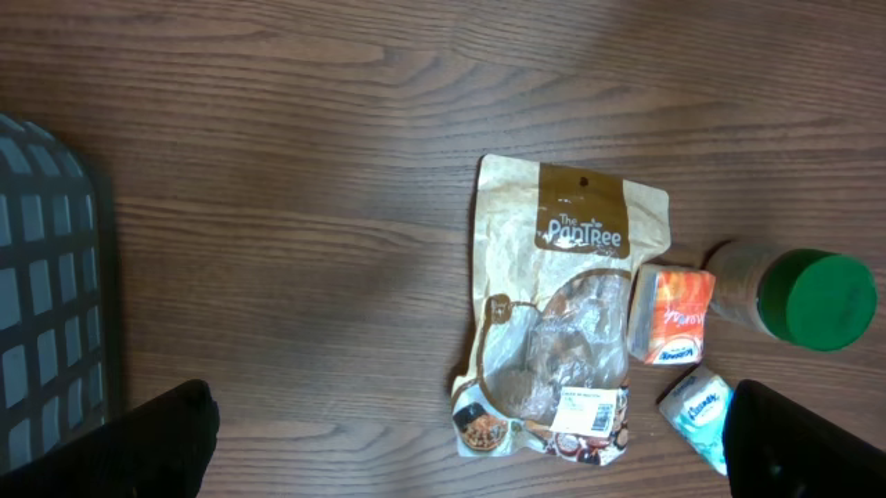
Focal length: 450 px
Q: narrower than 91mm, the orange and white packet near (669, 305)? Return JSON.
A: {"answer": true}
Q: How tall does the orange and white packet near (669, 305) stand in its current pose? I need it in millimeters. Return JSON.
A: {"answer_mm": 31}
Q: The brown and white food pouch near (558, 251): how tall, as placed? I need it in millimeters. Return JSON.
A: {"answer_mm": 33}
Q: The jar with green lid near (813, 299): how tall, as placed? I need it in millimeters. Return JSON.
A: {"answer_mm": 85}
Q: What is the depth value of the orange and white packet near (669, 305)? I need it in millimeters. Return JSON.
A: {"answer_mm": 334}
